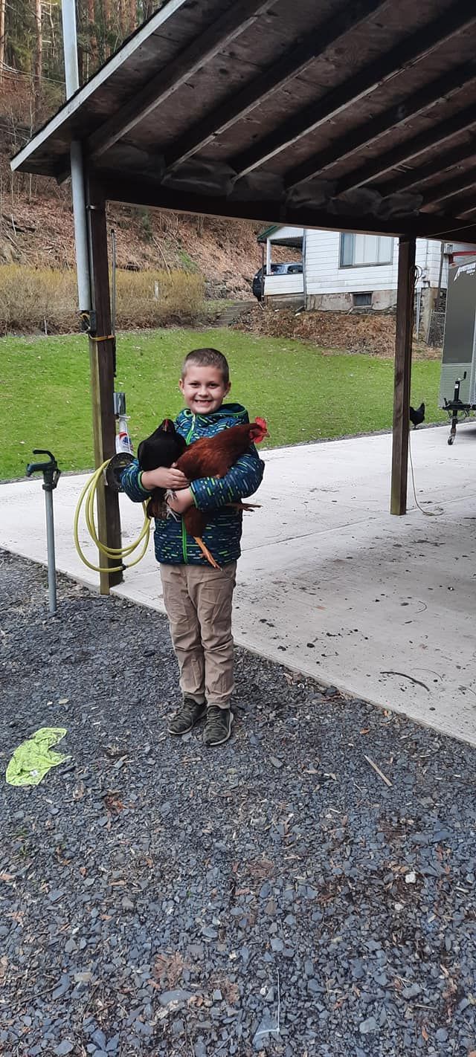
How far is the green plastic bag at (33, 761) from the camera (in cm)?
258.8
